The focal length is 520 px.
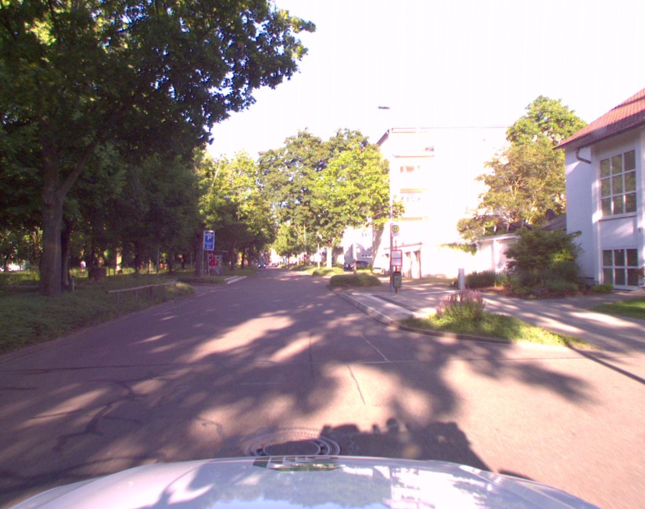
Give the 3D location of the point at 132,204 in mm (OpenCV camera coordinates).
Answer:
(-9556, -2437, 25388)

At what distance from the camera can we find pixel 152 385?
633cm

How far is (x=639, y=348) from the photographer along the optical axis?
8.91 metres

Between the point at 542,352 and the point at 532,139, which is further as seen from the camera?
the point at 532,139

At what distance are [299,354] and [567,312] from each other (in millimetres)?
7965

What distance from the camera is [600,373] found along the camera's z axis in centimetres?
706

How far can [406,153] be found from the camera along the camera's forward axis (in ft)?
179

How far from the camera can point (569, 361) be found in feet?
26.1

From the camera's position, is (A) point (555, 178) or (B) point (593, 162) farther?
(A) point (555, 178)

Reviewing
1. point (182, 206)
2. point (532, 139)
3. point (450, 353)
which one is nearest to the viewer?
point (450, 353)

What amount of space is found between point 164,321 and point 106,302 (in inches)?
80.1

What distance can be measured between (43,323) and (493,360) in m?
8.53

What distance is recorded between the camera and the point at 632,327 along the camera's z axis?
10757 millimetres

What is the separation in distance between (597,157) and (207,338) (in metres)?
16.8

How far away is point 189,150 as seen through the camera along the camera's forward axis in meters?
15.8

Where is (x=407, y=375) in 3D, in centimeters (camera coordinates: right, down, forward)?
(111, 159, 701)

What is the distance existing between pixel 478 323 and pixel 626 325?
2.95 meters

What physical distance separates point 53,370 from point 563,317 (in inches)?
420

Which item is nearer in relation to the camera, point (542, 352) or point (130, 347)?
point (542, 352)

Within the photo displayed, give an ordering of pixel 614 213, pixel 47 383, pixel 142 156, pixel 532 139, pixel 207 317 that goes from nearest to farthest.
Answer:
pixel 47 383
pixel 207 317
pixel 142 156
pixel 614 213
pixel 532 139

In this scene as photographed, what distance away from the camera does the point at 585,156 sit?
76.1 ft

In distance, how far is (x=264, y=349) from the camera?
8.85 metres

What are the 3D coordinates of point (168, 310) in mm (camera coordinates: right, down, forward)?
(-5221, 1857, 17157)
